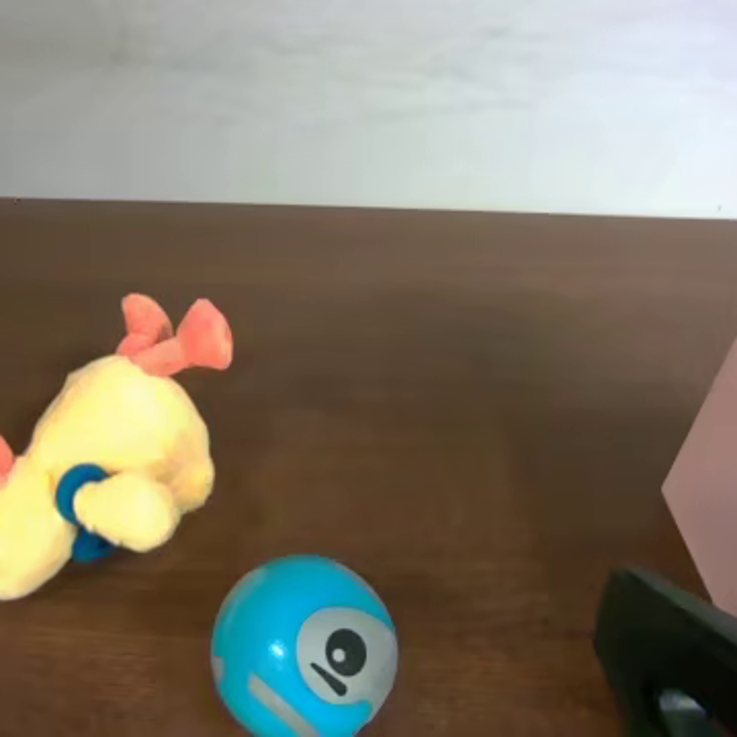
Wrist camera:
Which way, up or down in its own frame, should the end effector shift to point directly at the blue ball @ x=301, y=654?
down
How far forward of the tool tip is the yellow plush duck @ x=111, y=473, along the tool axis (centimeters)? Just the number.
14.5
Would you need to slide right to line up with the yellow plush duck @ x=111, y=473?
Nope.
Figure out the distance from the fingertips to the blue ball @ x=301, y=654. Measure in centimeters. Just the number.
10.2
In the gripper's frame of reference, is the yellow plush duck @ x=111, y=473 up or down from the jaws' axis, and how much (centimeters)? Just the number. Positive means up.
-7.9
